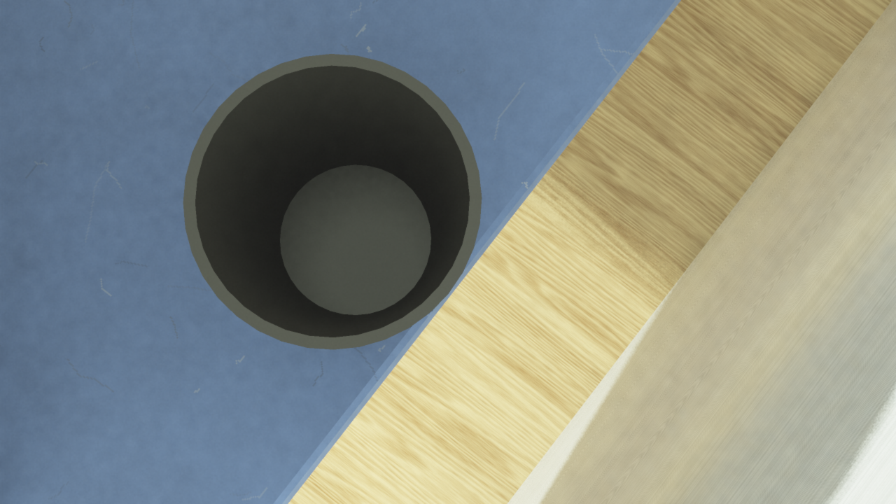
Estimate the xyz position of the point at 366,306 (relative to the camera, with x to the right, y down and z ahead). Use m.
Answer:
(-0.025, 0.016, 0.439)

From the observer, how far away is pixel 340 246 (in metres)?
0.441

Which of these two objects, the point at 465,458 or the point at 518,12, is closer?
the point at 518,12

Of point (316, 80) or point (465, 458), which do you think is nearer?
point (316, 80)

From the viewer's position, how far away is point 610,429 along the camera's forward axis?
0.739m

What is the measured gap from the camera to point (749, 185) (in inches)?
41.56

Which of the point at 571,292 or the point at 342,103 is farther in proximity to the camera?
the point at 571,292

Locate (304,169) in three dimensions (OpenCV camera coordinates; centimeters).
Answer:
(-4.3, -2.4, 43.2)

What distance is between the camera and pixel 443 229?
411 mm

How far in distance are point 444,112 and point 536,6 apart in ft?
0.339

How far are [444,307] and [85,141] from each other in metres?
0.612

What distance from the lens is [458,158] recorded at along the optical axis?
0.367 metres

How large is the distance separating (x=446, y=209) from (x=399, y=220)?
0.135ft

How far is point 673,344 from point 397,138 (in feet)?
1.243

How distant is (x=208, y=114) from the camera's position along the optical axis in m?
0.450

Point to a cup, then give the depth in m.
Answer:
(332, 201), 0.443 m

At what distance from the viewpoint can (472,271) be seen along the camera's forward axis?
105.0cm

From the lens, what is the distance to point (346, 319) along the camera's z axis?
41.8cm
